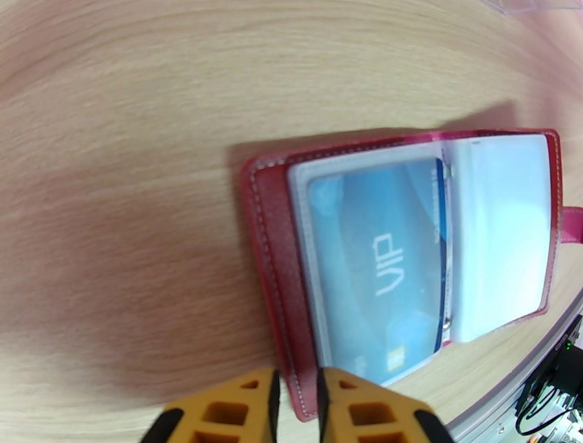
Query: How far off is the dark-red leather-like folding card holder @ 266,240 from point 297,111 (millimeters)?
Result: 41 mm
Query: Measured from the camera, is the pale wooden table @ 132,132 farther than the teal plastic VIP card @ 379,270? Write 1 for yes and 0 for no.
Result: 0
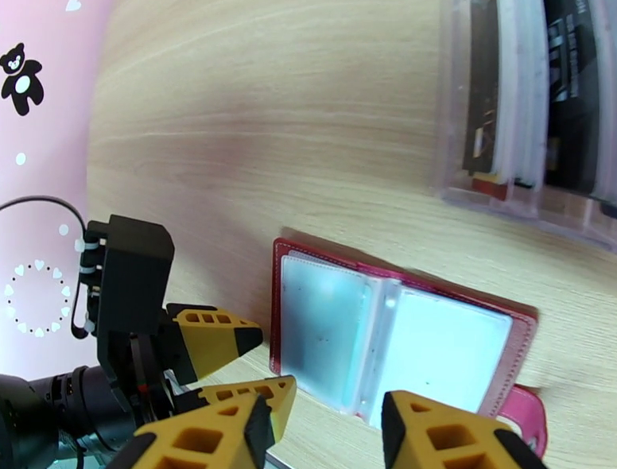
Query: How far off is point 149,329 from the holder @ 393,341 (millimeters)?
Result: 123 mm
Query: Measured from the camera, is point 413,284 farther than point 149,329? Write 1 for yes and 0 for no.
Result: 1
